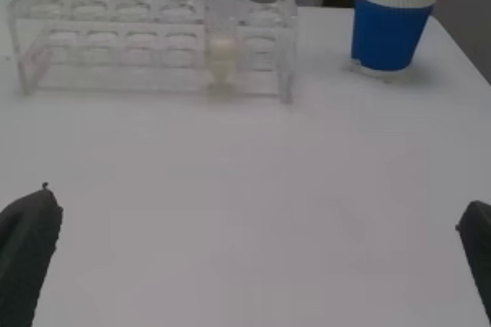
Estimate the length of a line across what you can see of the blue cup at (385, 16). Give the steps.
Physical span ≈ 6.4 cm
Endpoints: (354, 14), (427, 19)
Span in pixels = √((427 − 354)² + (19 − 14)²) = 73 px
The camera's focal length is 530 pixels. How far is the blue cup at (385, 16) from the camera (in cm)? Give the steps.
Depth = focal length × physical span ÷ span in pixels = 530 × 6.4 ÷ 73 = 46.5 cm
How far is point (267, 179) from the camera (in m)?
0.379
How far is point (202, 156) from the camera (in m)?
0.399
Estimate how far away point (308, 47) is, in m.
0.554
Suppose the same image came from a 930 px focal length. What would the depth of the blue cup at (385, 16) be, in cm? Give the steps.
Depth = focal length × physical span ÷ span in pixels = 930 × 6.4 ÷ 73 = 81.5 cm
